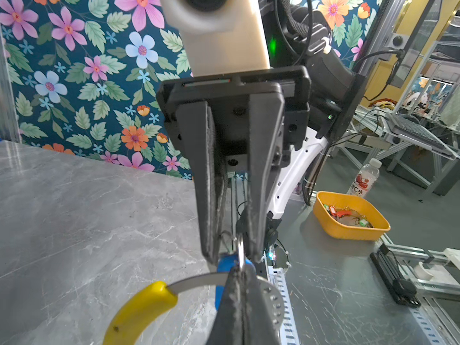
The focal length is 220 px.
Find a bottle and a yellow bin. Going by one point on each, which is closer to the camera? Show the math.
Bottle: at (368, 174), depth ≈ 85.0 cm
Yellow bin: at (342, 231), depth ≈ 67.8 cm
Compare the depths: 67.8 < 85.0
Answer: yellow bin
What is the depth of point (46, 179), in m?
0.57
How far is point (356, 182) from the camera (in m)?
0.88
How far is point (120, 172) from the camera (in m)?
0.67
